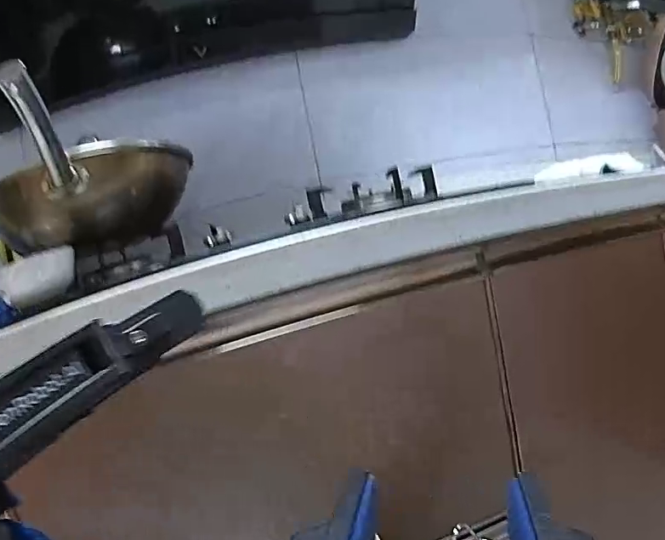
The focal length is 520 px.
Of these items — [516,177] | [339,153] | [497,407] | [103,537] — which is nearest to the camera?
[103,537]

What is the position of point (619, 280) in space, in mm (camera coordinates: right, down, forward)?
(357, 5, 589)

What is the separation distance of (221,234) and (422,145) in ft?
2.073

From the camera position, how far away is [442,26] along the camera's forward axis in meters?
1.120

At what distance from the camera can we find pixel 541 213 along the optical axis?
0.546 m

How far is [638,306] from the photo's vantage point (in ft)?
1.967

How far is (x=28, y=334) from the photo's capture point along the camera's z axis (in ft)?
1.415

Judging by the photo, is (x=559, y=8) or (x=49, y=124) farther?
(x=559, y=8)

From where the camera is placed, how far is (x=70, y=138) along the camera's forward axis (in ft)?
3.141

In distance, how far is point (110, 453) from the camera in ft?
1.494

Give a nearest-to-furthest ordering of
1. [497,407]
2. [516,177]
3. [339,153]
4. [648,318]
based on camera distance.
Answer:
[497,407], [648,318], [339,153], [516,177]

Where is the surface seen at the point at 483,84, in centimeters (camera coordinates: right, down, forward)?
(33.2, -44.5, 114.5)

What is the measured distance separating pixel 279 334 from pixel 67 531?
307 millimetres

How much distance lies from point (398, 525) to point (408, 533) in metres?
0.018

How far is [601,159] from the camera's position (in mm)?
732

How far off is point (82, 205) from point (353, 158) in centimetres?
61.5

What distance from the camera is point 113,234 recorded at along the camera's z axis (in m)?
0.671

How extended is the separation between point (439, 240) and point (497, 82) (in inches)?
31.79

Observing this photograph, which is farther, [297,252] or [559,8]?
[559,8]

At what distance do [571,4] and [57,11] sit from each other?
1.214m

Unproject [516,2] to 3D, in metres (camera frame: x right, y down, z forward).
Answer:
(0.424, -0.700, 1.159)

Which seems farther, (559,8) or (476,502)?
(559,8)

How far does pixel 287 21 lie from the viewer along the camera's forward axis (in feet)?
3.172
